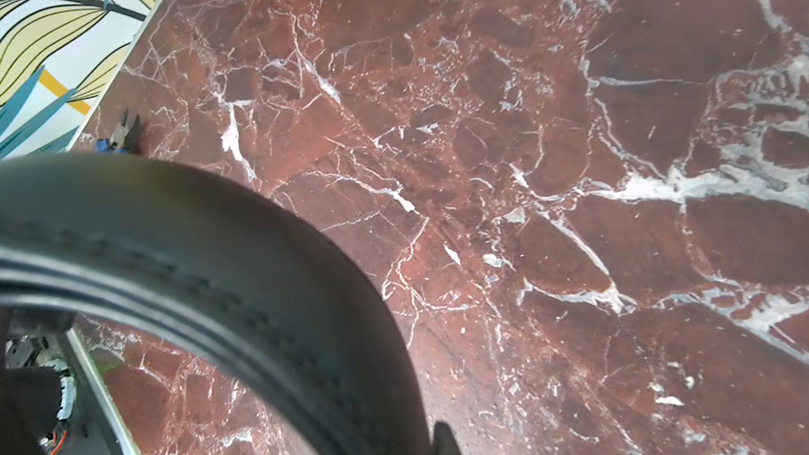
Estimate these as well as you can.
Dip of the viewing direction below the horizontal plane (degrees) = 65
